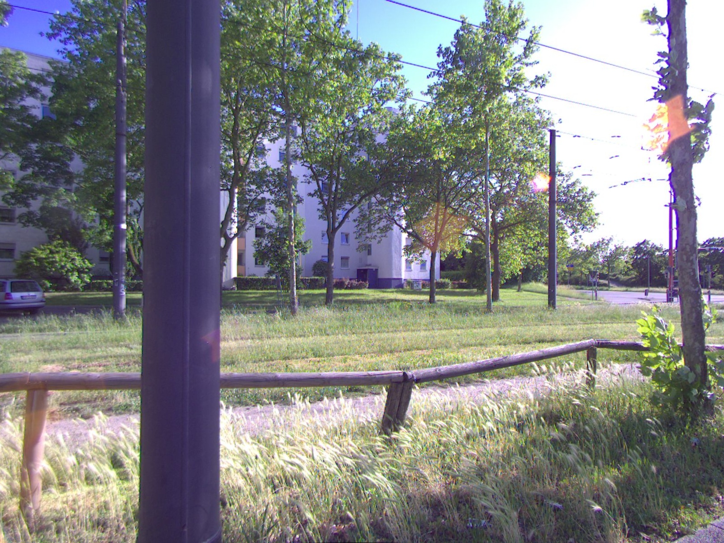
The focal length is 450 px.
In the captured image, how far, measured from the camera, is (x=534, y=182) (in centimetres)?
2923

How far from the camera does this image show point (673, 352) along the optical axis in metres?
4.38

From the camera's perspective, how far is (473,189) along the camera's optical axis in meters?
33.0

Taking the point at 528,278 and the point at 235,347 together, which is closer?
the point at 235,347

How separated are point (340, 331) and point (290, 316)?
12.8 feet

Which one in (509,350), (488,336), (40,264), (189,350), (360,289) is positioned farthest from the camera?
(360,289)

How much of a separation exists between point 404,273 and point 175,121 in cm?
5707

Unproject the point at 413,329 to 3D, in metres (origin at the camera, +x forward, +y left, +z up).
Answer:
(12.12, -1.39, -1.52)

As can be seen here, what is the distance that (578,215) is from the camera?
31.4 m

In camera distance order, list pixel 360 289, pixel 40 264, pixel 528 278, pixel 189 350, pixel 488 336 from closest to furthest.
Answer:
pixel 189 350
pixel 488 336
pixel 40 264
pixel 360 289
pixel 528 278

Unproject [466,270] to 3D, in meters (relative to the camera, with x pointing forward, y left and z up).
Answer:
(49.12, -11.47, 0.04)

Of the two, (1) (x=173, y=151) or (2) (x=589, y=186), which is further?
(2) (x=589, y=186)

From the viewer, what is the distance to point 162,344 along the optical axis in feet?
26.4

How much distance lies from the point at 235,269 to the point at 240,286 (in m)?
9.18

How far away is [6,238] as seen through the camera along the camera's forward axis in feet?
114

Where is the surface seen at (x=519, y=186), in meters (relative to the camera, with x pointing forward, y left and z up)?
(29.53, -10.36, 5.40)

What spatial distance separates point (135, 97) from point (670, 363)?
16.2 ft

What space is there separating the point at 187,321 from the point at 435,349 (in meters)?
6.12

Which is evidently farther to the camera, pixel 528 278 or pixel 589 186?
pixel 528 278

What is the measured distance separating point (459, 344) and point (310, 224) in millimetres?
42482

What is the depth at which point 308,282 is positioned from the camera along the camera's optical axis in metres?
44.6

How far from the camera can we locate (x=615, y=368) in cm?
723

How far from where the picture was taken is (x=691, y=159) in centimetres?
447
